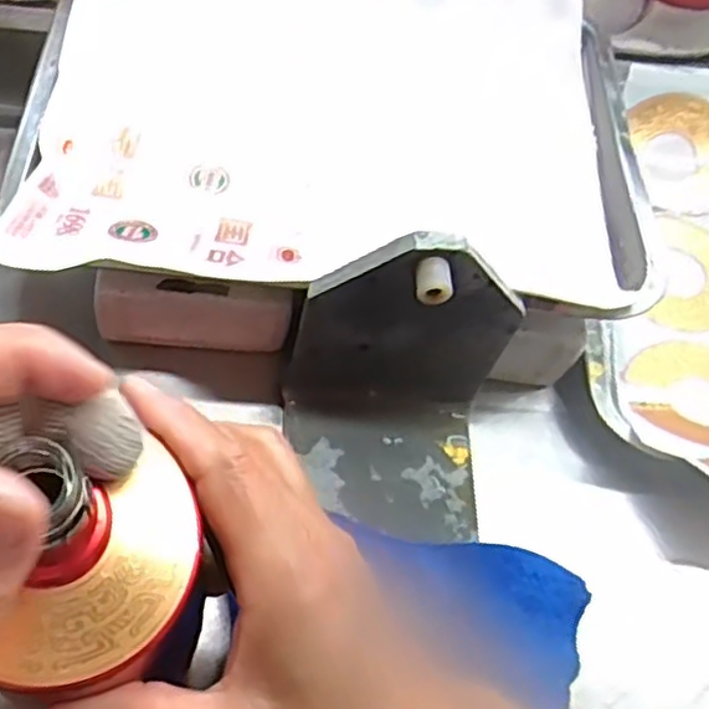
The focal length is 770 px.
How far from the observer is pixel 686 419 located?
1.522 feet

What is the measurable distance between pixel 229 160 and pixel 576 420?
250 mm

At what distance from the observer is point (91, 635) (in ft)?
0.602

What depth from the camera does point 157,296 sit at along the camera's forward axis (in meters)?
0.403

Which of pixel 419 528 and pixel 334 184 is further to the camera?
pixel 334 184

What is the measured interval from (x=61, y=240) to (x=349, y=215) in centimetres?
15.7

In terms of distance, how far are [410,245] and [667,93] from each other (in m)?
0.335

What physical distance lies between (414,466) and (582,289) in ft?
0.433

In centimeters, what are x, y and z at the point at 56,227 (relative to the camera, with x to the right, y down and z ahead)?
(-15.8, -6.6, 38.5)

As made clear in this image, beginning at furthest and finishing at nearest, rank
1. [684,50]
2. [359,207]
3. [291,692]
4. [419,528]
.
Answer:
[684,50]
[359,207]
[419,528]
[291,692]

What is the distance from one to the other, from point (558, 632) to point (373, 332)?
156 millimetres

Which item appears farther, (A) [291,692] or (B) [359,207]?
(B) [359,207]

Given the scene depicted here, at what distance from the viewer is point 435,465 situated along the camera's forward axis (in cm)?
42.1

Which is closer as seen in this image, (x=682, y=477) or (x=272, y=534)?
(x=272, y=534)

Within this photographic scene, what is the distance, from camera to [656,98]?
59.4 cm

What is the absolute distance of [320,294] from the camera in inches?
14.36

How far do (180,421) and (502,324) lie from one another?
0.685ft

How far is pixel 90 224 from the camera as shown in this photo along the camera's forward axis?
1.297ft

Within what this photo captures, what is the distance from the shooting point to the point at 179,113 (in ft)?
1.558

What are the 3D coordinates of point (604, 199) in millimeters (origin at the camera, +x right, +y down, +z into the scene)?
(133, -86, 487)

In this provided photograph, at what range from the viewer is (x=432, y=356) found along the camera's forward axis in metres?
0.408

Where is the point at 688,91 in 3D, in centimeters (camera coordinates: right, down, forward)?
(21.6, -17.7, 60.3)

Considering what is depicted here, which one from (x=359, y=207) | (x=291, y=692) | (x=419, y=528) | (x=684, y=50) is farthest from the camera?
(x=684, y=50)
